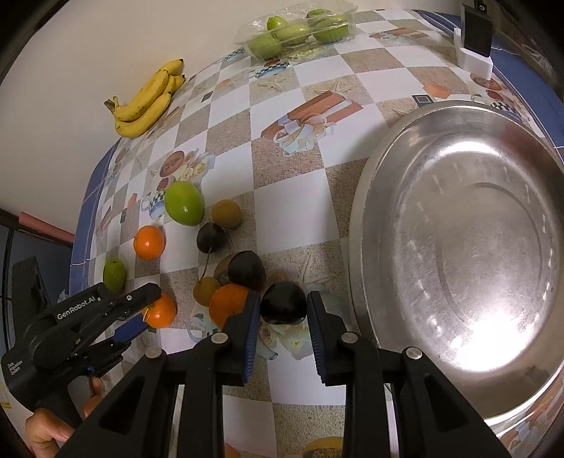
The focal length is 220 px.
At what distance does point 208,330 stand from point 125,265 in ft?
0.630

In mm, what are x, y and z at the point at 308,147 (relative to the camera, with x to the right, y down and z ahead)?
(25, -84, 177)

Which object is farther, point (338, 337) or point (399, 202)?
point (399, 202)

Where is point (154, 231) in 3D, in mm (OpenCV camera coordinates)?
(-139, -12, 209)

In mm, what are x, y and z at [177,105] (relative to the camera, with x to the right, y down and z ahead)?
(-202, -268, 324)

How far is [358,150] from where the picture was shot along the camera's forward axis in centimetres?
15.8

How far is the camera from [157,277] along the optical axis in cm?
21.9

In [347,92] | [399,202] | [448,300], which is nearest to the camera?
[448,300]

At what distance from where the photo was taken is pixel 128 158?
1.160 ft

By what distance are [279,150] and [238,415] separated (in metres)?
0.245

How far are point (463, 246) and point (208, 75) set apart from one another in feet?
1.553

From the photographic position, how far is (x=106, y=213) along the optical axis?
13.39 inches

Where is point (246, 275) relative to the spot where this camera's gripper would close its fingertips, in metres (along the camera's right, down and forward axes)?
(-0.026, -0.013, 0.021)

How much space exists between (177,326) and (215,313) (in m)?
0.081

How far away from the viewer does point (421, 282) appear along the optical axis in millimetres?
118

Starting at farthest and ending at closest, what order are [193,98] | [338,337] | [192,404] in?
[193,98] → [338,337] → [192,404]

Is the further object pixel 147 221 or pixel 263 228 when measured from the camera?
pixel 147 221

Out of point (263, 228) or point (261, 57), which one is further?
point (261, 57)

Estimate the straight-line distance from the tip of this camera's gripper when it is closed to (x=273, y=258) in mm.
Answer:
45

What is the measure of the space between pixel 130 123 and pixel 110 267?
13.30 inches

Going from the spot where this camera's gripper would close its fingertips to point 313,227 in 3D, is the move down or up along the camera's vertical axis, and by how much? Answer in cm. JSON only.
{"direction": "up", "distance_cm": 4.7}

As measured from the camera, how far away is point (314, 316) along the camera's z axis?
94 millimetres

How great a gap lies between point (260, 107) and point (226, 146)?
0.062m

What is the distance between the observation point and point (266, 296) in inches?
4.93

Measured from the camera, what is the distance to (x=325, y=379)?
0.065 meters

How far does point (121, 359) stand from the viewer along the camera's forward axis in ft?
0.534

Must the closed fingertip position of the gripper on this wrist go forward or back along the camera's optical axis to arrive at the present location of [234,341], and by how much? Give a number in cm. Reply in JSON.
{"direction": "back", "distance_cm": 5.2}
